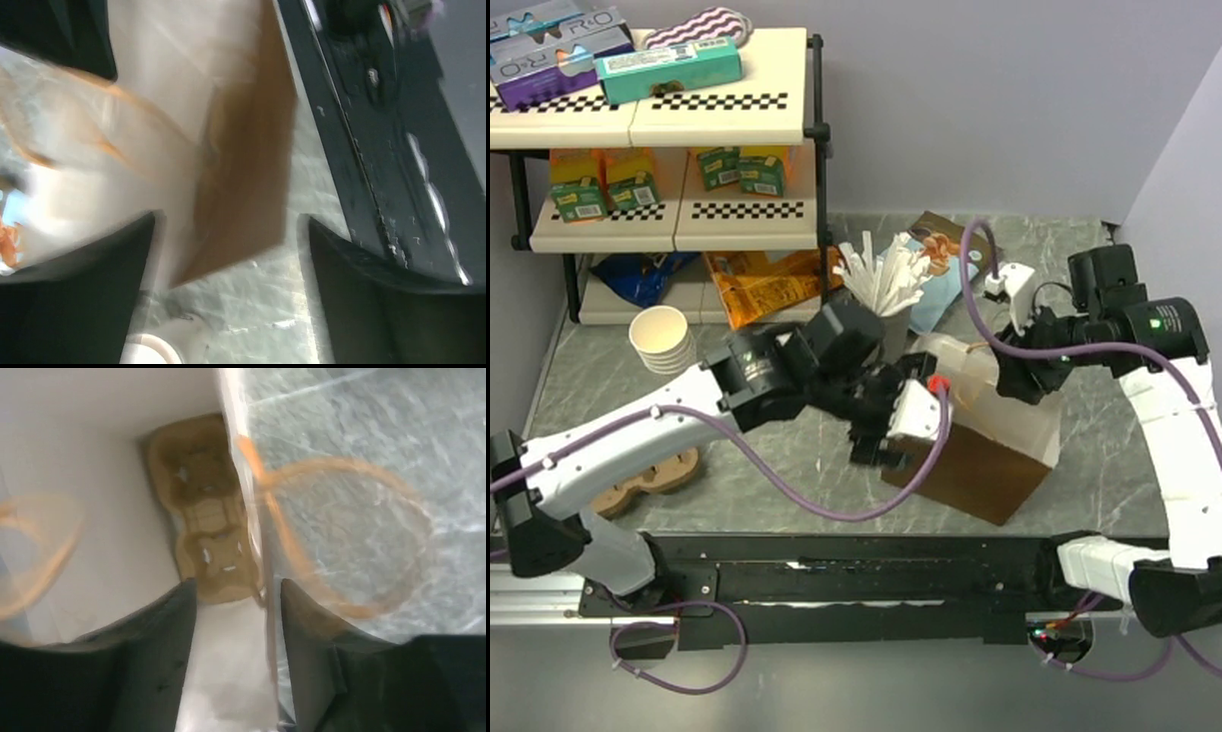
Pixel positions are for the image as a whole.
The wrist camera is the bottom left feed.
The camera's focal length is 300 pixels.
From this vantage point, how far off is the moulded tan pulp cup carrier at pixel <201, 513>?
35.1cm
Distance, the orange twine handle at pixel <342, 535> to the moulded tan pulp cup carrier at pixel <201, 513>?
18.6cm
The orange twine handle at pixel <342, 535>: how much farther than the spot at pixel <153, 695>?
30.9cm
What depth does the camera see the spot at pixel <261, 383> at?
35.9cm
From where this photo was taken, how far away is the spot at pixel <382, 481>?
37.7cm
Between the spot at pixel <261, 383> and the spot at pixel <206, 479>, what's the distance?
13.3cm
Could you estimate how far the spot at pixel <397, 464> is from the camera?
37.1cm
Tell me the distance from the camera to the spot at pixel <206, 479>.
36.6cm
